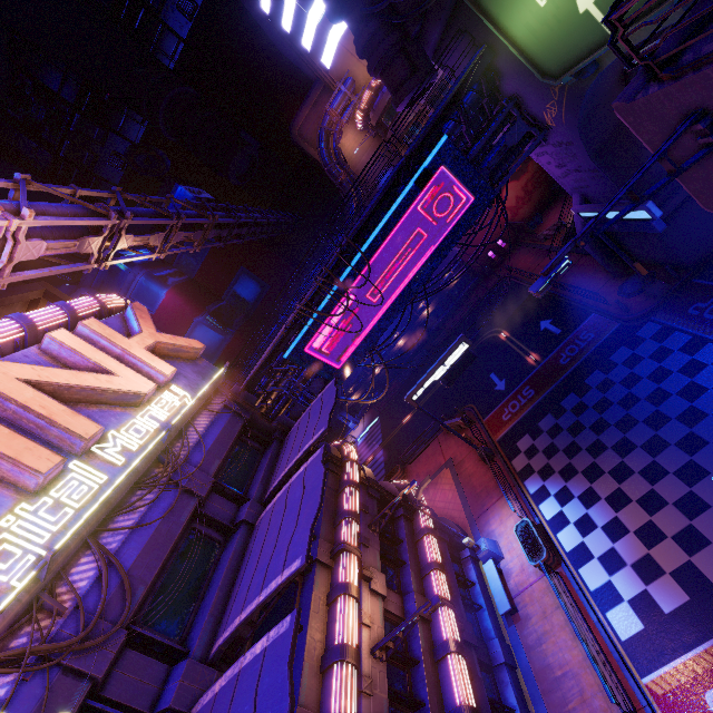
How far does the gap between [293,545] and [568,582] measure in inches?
536

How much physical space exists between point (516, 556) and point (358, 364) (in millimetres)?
13287

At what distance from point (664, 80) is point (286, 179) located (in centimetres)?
6700

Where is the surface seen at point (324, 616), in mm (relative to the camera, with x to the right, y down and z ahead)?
(-1007, 8249, 11305)

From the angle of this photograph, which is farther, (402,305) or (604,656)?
(402,305)

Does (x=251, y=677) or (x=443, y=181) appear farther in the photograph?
(x=443, y=181)

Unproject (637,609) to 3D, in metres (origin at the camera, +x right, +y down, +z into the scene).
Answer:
(10.13, 9.13, 12.84)

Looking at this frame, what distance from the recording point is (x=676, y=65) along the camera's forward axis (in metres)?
5.25

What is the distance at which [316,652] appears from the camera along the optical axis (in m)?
10.3

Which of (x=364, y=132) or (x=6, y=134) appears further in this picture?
(x=6, y=134)

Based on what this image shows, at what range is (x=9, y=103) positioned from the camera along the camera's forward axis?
55.7 m

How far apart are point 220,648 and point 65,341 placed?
31.9 ft

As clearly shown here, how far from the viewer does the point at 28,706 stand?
637 cm

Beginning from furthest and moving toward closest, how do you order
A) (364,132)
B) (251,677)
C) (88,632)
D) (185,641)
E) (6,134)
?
(6,134) > (364,132) > (185,641) > (88,632) > (251,677)

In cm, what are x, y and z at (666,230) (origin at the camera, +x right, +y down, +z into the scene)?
(1606, -655, 1845)

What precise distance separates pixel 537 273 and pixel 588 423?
18.2 meters

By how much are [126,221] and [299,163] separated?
174 feet

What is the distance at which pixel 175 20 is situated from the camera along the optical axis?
5434 cm

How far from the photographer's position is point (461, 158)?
17531mm

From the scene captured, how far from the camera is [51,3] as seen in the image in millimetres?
46219

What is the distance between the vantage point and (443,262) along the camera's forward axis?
130 feet

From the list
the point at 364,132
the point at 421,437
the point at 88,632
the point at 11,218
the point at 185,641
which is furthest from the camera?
the point at 364,132

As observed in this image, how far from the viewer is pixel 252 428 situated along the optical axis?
1694 centimetres
